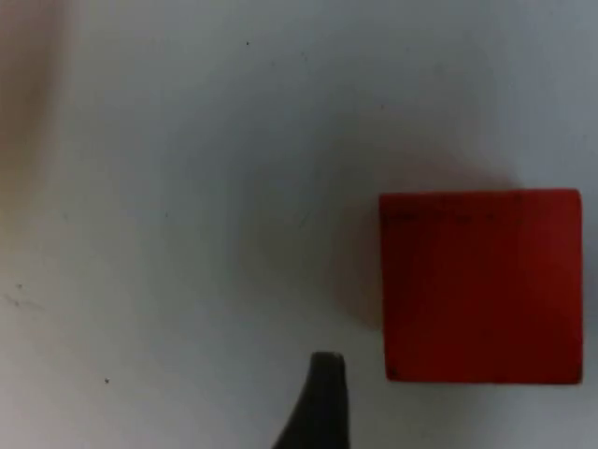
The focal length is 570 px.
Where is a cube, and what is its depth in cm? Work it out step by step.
Location: (481, 286)
Opposite edges: (382, 286), (582, 286)
Span in the image = 582 - 382 = 200 px
True span ≈ 4.9 cm
Depth = focal length * true span / span in the image = 570 * 4.9 / 200 = 14.0 cm
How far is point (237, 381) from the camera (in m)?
0.208
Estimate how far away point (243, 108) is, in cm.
20.2
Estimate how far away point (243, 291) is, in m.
0.205
